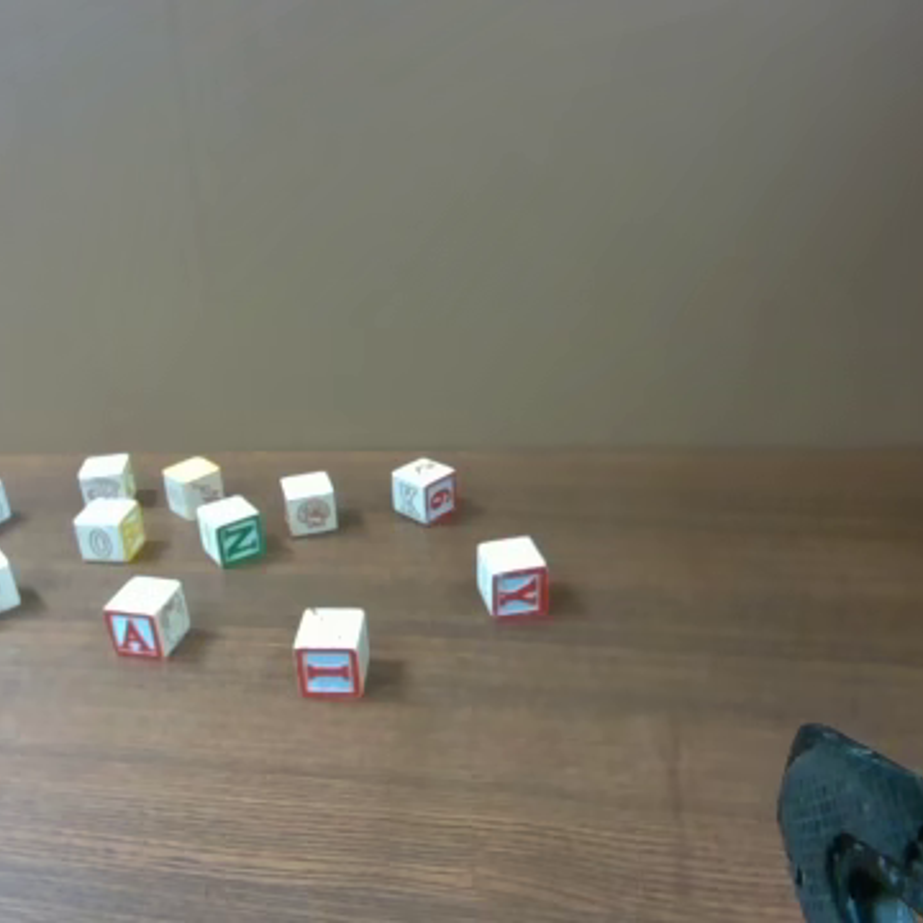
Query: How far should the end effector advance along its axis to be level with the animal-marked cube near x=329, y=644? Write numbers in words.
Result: Twenty-four centimetres
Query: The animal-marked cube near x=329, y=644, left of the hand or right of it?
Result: Left
